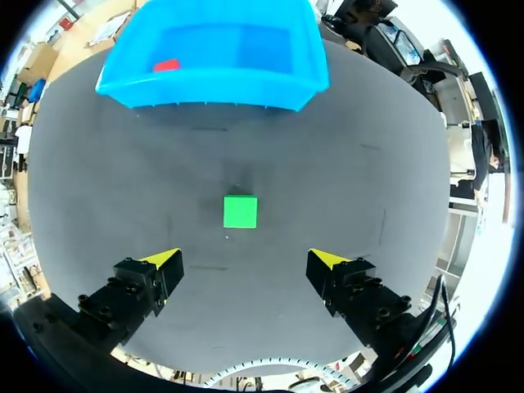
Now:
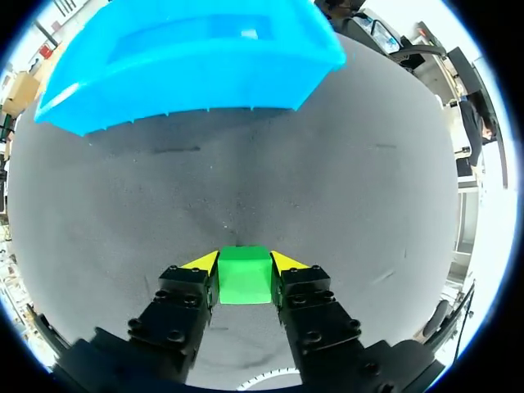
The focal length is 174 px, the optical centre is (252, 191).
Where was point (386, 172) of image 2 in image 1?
[367, 168]
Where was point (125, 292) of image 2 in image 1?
[150, 233]
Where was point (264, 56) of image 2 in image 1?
[276, 81]
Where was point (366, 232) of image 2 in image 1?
[342, 210]
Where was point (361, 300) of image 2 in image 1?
hidden
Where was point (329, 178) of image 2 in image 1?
[316, 163]
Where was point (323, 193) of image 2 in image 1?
[310, 173]
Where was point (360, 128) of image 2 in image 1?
[349, 130]
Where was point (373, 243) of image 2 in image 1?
[348, 222]
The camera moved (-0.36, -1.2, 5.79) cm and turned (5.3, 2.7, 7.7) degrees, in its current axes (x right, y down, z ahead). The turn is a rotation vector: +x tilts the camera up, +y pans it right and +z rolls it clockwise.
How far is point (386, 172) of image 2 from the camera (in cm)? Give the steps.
Match in image 1: (367, 168)
Lens distortion: too large to triangulate
Estimated depth ≈ 14.1 cm
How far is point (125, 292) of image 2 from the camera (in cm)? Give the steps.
Match in image 1: (150, 233)
Lens distortion: too large to triangulate
Estimated depth ≈ 10.7 cm
